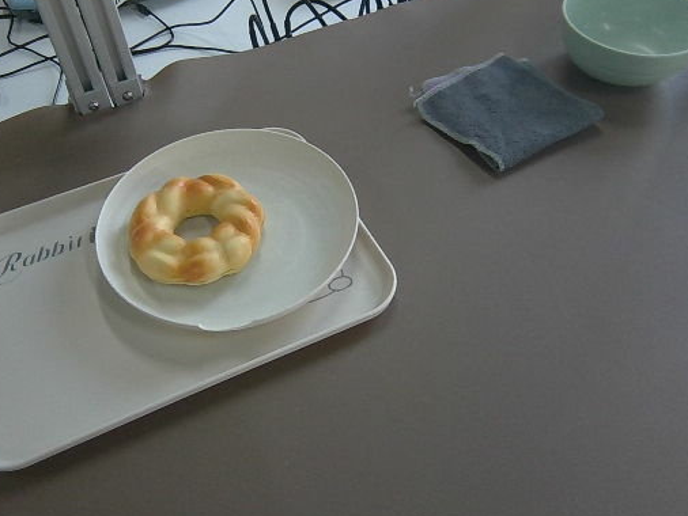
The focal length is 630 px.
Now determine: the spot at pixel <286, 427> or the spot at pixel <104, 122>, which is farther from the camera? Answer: The spot at pixel <104, 122>.
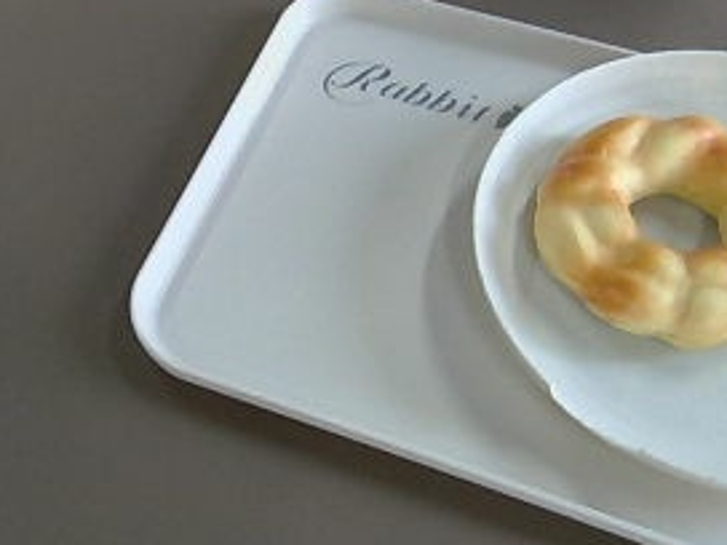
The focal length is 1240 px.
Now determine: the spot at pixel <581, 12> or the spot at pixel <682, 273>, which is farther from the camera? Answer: The spot at pixel <581, 12>.
